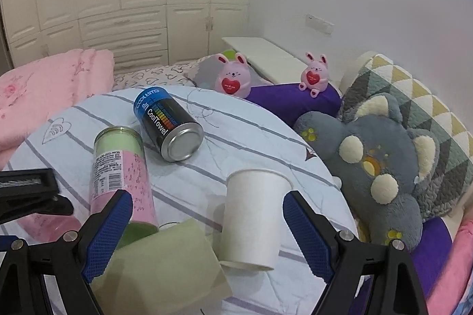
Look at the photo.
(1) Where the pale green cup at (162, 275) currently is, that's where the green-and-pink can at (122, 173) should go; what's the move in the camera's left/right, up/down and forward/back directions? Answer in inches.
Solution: 2.0 right, 2.3 down and 2.8 back
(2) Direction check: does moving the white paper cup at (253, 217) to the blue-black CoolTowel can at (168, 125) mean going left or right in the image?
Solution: left
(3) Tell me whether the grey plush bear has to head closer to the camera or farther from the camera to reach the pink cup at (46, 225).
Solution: closer
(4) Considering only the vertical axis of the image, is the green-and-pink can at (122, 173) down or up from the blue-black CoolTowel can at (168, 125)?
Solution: down
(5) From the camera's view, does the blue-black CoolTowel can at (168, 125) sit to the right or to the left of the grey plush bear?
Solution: left
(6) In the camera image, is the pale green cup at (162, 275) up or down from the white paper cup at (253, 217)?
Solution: down
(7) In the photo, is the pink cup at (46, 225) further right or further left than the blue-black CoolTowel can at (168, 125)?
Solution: left
